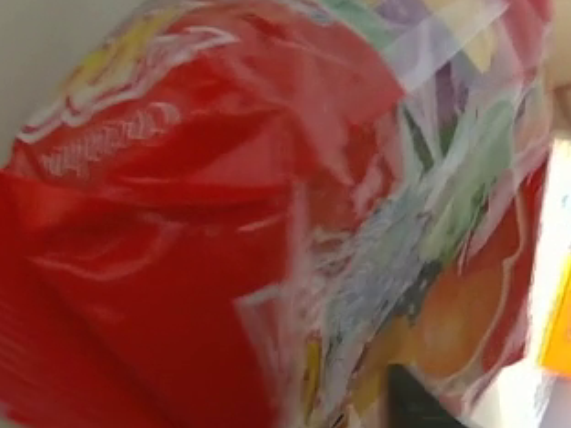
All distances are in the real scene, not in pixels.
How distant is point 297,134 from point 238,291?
0.022m

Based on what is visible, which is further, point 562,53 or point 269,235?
point 562,53

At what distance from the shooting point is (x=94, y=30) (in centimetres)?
15.4

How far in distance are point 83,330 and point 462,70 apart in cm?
8.8

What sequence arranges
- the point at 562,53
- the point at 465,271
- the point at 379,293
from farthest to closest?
the point at 562,53
the point at 465,271
the point at 379,293

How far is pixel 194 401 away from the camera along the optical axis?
0.290 ft

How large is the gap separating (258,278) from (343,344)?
1.39 inches

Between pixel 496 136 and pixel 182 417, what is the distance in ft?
0.335

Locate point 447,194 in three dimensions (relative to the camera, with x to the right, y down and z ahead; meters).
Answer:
(0.033, -0.004, 0.146)

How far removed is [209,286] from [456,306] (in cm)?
9.8

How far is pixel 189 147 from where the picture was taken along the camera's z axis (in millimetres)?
90

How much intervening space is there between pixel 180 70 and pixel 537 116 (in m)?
0.111

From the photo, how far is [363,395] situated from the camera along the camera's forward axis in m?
0.136

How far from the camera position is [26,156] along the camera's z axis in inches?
3.79

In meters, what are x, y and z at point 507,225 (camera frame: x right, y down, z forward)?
(0.057, 0.003, 0.181)

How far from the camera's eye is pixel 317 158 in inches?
3.85

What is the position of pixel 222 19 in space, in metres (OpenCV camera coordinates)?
(-0.009, -0.028, 0.108)

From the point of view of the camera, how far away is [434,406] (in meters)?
0.111

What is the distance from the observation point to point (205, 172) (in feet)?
0.293

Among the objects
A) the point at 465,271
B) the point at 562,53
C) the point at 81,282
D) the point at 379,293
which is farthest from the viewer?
the point at 562,53

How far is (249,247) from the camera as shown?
9.0 centimetres

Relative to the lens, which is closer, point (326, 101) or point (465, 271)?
point (326, 101)

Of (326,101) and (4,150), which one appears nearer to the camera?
(326,101)
